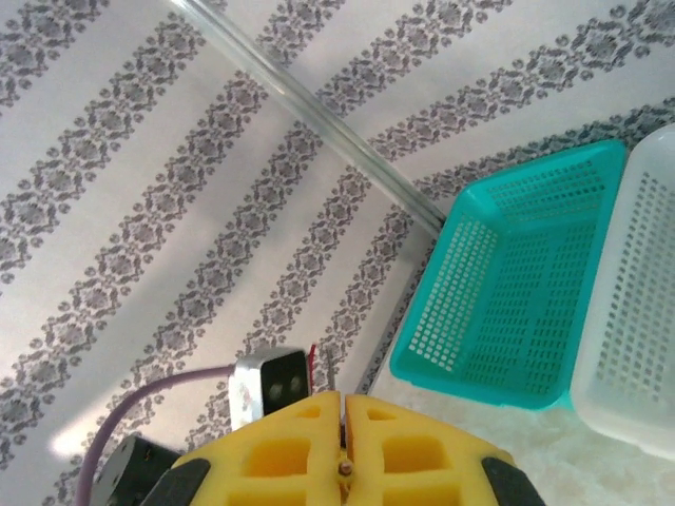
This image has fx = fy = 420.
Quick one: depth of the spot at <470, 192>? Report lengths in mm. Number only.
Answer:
688
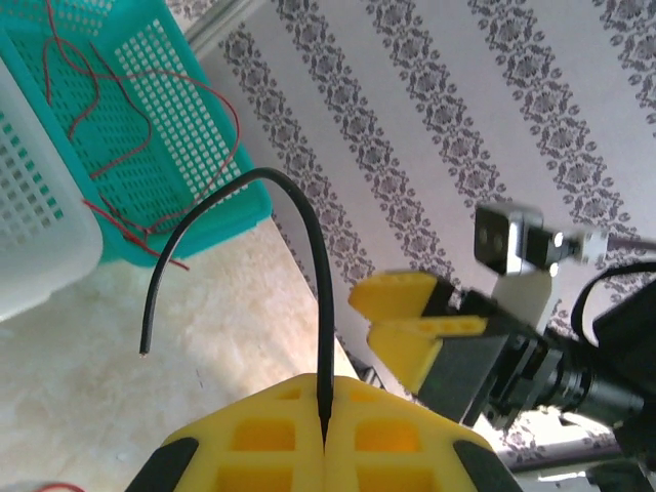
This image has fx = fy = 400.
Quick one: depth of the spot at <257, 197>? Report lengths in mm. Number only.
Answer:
543
